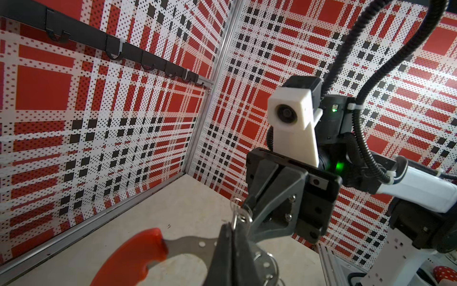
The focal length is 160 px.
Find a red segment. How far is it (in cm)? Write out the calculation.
Position in the image: (43, 86)
Endpoints: (42, 110), (44, 70)
Size in the image = √((44 − 42)² + (110 − 70)²) = 40 px
Real size ≈ 6.8 cm
Distance = focal length × real size / size in the image = 160 × 6.8 / 40 = 27.2 cm
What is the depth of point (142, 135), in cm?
54.9
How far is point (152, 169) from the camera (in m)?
0.681
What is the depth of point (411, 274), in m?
0.331
